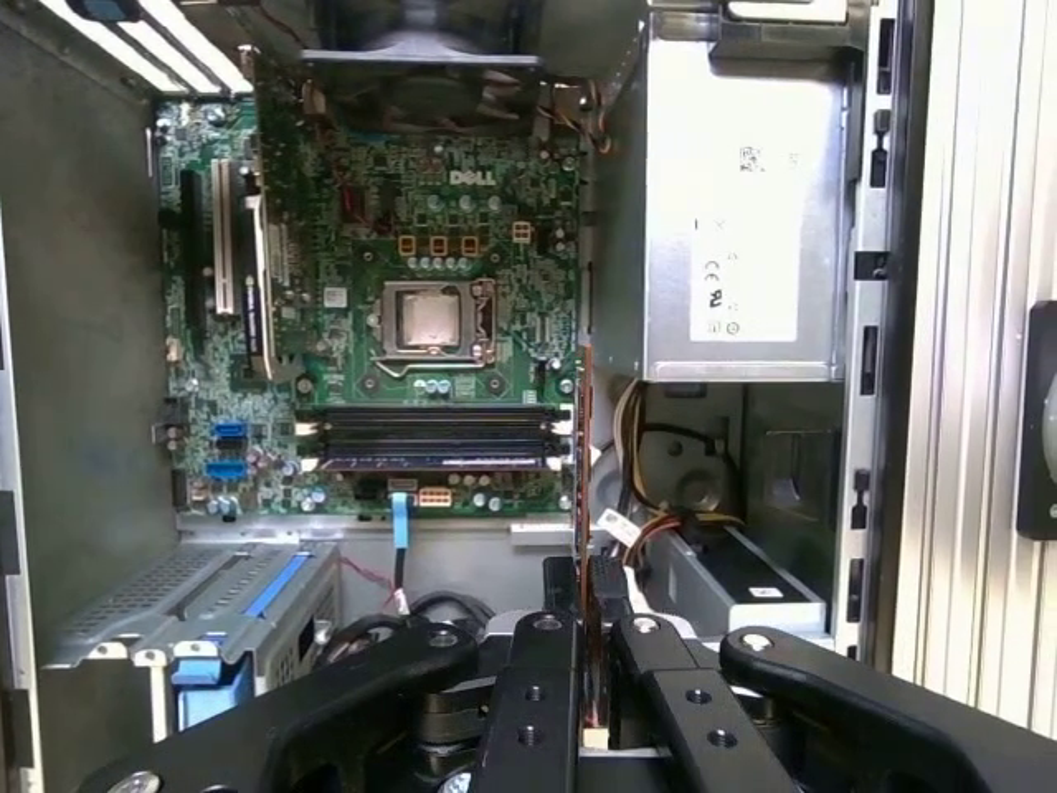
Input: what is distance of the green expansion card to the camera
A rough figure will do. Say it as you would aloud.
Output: thirty-nine centimetres
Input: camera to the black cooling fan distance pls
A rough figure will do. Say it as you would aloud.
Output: twenty-five centimetres
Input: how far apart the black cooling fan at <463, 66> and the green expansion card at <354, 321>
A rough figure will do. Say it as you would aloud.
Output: eighteen centimetres
